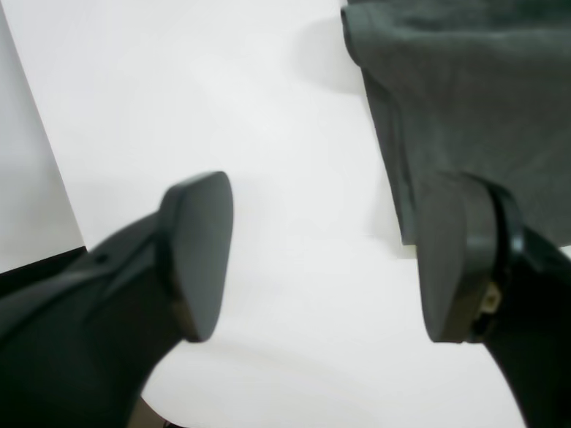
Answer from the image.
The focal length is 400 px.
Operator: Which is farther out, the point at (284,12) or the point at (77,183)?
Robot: the point at (77,183)
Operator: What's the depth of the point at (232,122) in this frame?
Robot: 261 mm
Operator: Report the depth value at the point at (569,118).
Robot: 159 mm
